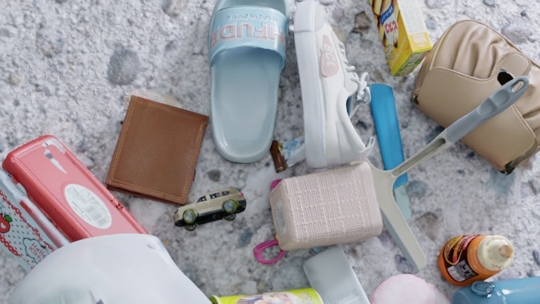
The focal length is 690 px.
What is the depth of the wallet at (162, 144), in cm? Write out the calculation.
Edges: (170, 105), (144, 197)
Physical size ≈ 11.8 cm
Size in the image = sqrt((170 - 144)^2 + (197 - 105)^2) = 96 px
Depth = focal length * physical size / size in the image = 690 * 11.8 / 96 = 84.8 cm
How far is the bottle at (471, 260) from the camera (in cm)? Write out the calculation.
Edges: (439, 268), (512, 244)
Physical size ≈ 9.4 cm
Size in the image = sqrt((512 - 439)^2 + (268 - 244)^2) = 77 px
Depth = focal length * physical size / size in the image = 690 * 9.4 / 77 = 84.2 cm
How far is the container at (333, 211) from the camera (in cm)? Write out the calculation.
Edges: (272, 220), (377, 198)
Physical size ≈ 13.0 cm
Size in the image = sqrt((377 - 272)^2 + (220 - 198)^2) = 107 px
Depth = focal length * physical size / size in the image = 690 * 13.0 / 107 = 83.8 cm
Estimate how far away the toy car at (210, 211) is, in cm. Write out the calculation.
Edges: (173, 219), (246, 200)
Physical size ≈ 9.2 cm
Size in the image = sqrt((246 - 173)^2 + (219 - 200)^2) = 75 px
Depth = focal length * physical size / size in the image = 690 * 9.2 / 75 = 84.6 cm
